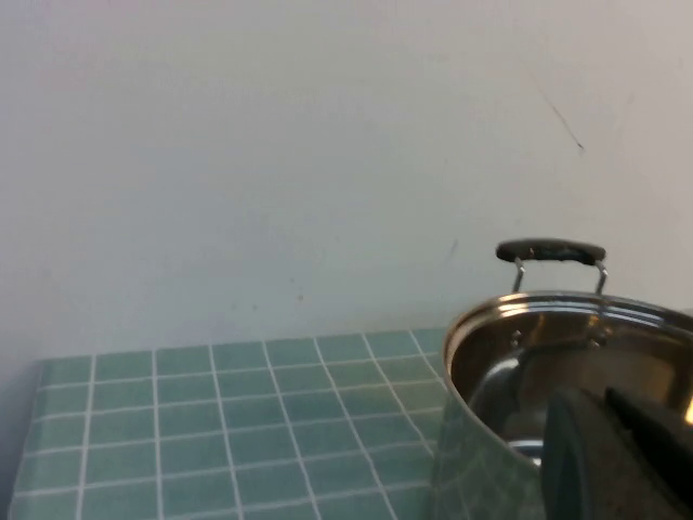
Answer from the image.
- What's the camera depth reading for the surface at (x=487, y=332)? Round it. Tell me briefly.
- The camera depth at the surface at (x=487, y=332) is 44 cm.
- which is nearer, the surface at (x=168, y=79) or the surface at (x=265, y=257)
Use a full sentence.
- Comparing how far the surface at (x=168, y=79) and the surface at (x=265, y=257) are from the camera, the nearer is the surface at (x=168, y=79).
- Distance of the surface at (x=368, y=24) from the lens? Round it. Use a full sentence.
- Along the camera's viewing axis, the surface at (x=368, y=24) is 50 cm out.
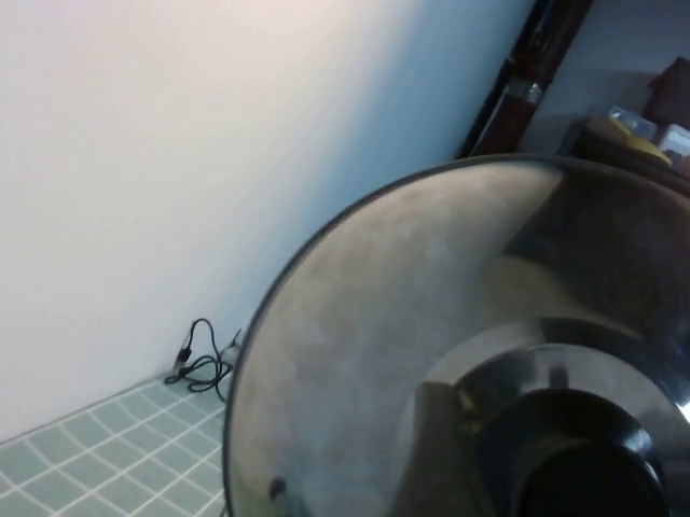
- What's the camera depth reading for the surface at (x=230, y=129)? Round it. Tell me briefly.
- The camera depth at the surface at (x=230, y=129) is 58 cm.
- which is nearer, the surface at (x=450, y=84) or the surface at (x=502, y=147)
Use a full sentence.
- Comparing how far the surface at (x=450, y=84) and the surface at (x=502, y=147) are from the camera, the nearer is the surface at (x=450, y=84).
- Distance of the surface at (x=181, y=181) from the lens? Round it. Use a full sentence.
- Along the camera's viewing axis, the surface at (x=181, y=181) is 56 cm out.
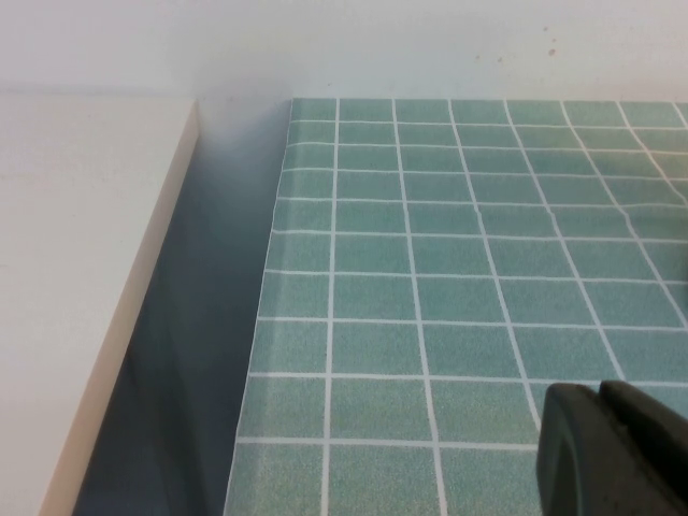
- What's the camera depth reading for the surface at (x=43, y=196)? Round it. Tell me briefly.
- The camera depth at the surface at (x=43, y=196) is 45 cm.
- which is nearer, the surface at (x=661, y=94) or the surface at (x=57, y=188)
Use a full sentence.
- Comparing how far the surface at (x=661, y=94) and the surface at (x=57, y=188) are from the camera, the nearer is the surface at (x=57, y=188).
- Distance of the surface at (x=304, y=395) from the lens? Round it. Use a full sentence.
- Along the camera's viewing axis, the surface at (x=304, y=395) is 31 cm out.
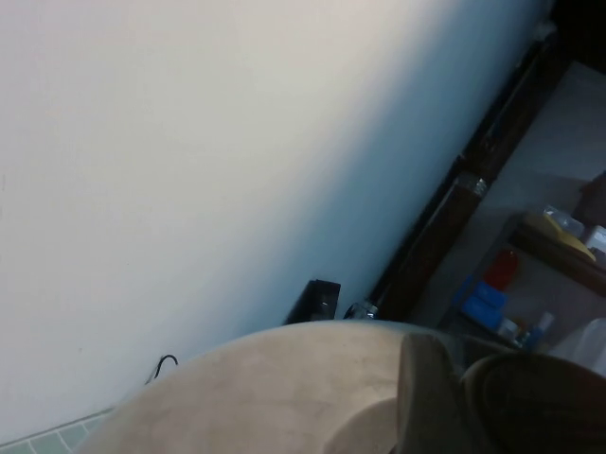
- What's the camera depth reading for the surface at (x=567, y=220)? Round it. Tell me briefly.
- The camera depth at the surface at (x=567, y=220) is 175 cm.
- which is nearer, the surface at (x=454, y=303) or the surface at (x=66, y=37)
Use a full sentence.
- Comparing how far the surface at (x=454, y=303) and the surface at (x=66, y=37) are from the camera, the nearer is the surface at (x=66, y=37).
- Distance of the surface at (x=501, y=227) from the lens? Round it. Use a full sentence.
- Along the camera's viewing axis, the surface at (x=501, y=227) is 189 cm out.
